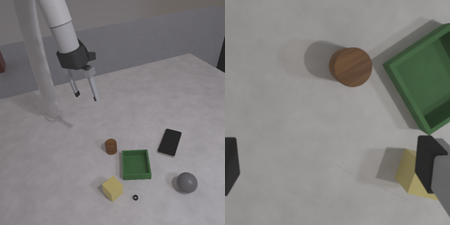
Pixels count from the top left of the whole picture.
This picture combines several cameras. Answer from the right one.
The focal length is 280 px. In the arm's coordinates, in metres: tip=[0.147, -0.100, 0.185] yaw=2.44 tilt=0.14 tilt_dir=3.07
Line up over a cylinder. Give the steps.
Cylinder: pixel (350, 66)
Going straight down, the gripper lands at: (304, 85)
Gap right in the image ≈ 0.055 m
Gap up in the image ≈ 0.026 m
Image right, in the arm's axes = (cos(yaw), sin(yaw)) = (cos(2.44), sin(2.44)) = (-0.764, 0.645)
Image up, in the arm's axes = (-sin(yaw), cos(yaw)) = (-0.645, -0.764)
Move = gap right · image right + gap up · image up = 0.055 · (-0.764, 0.645) + 0.026 · (-0.645, -0.764) = (-0.059, 0.016) m
Target = tip + move = (0.147, -0.100) + (-0.059, 0.016) = (0.088, -0.084) m
Length of the move = √((-0.059)² + 0.016²) = 0.061 m
Lined up already (within 0.02 m)? 0.061 ≥ 0.02, so no
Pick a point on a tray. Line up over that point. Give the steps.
Tray: pixel (437, 78)
Going straight down, the gripper lands at: (304, 85)
Gap right in the image ≈ 0.191 m
Gap up in the image ≈ 0.006 m
Image right, in the arm's axes = (cos(yaw), sin(yaw)) = (cos(2.44), sin(2.44)) = (-0.764, 0.645)
Image up, in the arm's axes = (-sin(yaw), cos(yaw)) = (-0.645, -0.764)
Move = gap right · image right + gap up · image up = 0.191 · (-0.764, 0.645) + 0.006 · (-0.645, -0.764) = (-0.150, 0.119) m
Target = tip + move = (0.147, -0.100) + (-0.150, 0.119) = (-0.003, 0.019) m
Length of the move = √((-0.150)² + 0.119²) = 0.191 m
Lined up already (within 0.02 m)? 0.191 ≥ 0.02, so no
